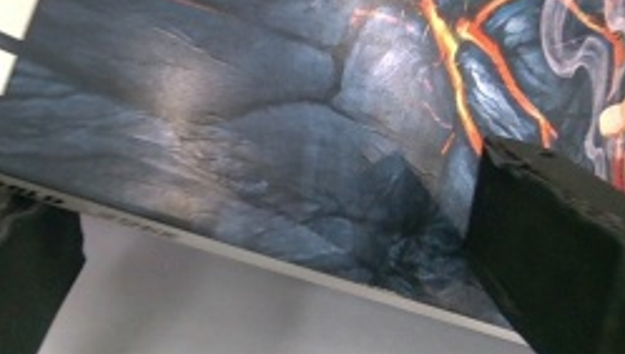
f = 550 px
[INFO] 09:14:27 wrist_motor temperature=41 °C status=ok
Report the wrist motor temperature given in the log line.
The wrist motor temperature is 41 °C.
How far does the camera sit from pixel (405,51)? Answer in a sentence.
I'd say 95 mm.
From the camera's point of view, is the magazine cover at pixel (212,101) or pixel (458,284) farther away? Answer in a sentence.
Pixel (458,284) is further.
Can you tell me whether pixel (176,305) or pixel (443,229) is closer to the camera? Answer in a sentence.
The closer one is pixel (443,229).
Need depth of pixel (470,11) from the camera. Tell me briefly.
103 mm, roughly.
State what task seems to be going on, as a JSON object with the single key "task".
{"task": "gripping or handling a flat printed item"}
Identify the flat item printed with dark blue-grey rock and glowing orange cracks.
It looks like a printed cover, such as that of a book, magazine or game box.
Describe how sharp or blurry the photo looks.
The photo looks soft and somewhat blurry, with little fine detail.
